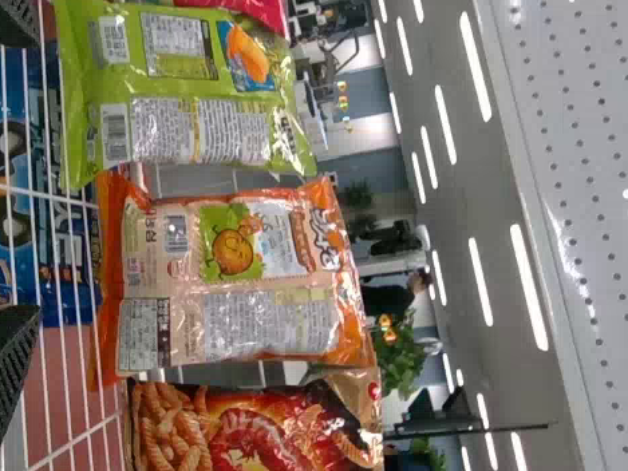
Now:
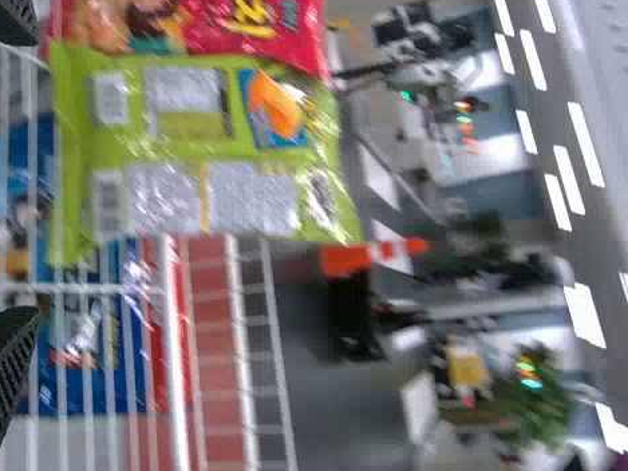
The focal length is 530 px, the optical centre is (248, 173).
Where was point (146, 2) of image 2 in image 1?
out of view
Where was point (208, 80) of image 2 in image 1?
[193, 28]
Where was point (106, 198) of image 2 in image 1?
[113, 129]
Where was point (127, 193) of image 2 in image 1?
[132, 124]
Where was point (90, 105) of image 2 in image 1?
[94, 44]
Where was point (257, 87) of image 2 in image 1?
[234, 38]
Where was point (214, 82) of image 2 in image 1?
[199, 30]
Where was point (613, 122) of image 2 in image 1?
[511, 82]
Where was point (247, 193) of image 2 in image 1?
[229, 127]
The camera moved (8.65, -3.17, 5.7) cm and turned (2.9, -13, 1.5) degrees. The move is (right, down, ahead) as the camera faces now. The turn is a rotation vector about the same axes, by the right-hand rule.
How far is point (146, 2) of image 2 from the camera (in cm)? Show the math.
In image 1: out of view, so can't triangulate
Estimated depth ≈ 41.2 cm
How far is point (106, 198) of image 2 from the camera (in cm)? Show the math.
In image 1: (113, 129)
Lens distortion: small
Without the rotation = (113, 129) rotated by (-2.9, 13, -1.5) degrees = (236, 159)
Parallax in x = 236 − 106 = 130 px
Pixels from centre = 236 − 248 = -12 px
Depth = (focal length × move right − pixels from centre × move ahead) / parallax = (530 × 8.65 − (-12) × 5.7) / 130 = (4584.5 − (-68.4)) / 130 = 4652.9 / 130 = 35.8 cm
